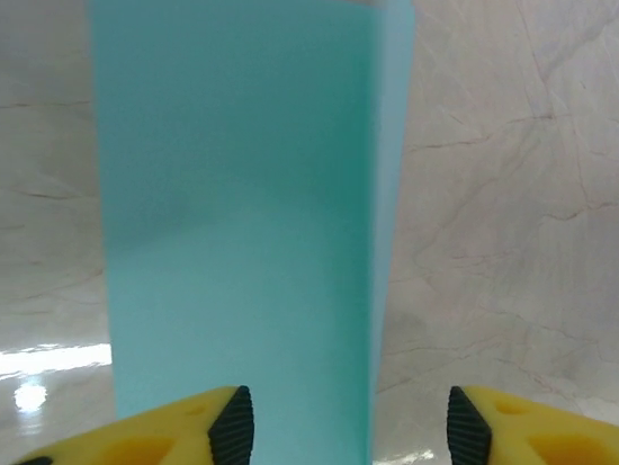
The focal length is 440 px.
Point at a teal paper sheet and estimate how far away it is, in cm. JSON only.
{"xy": [251, 160], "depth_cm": 13.8}
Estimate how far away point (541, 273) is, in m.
0.217
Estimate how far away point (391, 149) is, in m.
0.160
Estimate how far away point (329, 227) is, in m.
0.157
